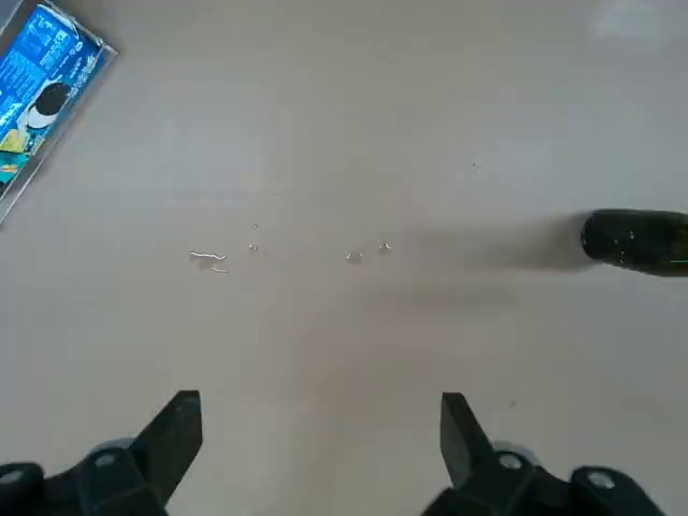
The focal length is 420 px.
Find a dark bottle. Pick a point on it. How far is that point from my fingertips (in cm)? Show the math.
Where the fingertips would meet: at (323, 399), depth ≈ 15.6 cm
Dark bottle: at (643, 241), depth ≈ 53.2 cm
Ahead = object depth - fingertip depth = 53.2 - 15.6 = 37.6 cm
Right of the fingertips ≈ 39.1 cm
Down from the fingertips ≈ -8.0 cm
Straight-line distance = √(ahead² + right² + down²) = √(37.6² + 39.1² + (-8.0)²) = 54.8 cm
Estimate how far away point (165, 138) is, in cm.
59.4
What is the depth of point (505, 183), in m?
0.63
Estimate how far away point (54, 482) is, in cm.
9.9
